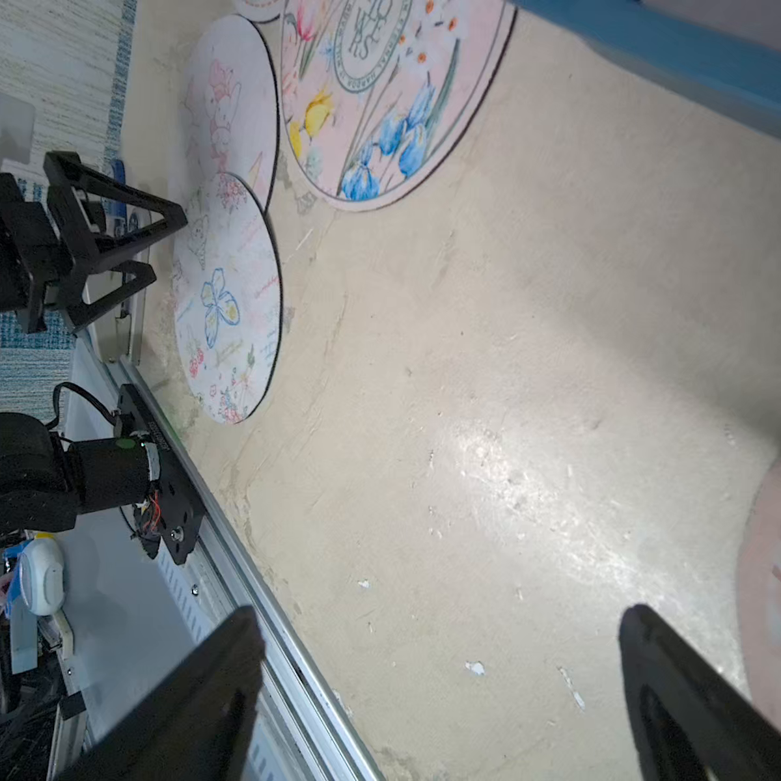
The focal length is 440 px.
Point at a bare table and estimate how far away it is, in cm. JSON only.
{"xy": [501, 405], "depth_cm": 20.0}
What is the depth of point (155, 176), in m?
0.432
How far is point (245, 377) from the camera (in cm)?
34.1
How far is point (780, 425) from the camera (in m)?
0.139
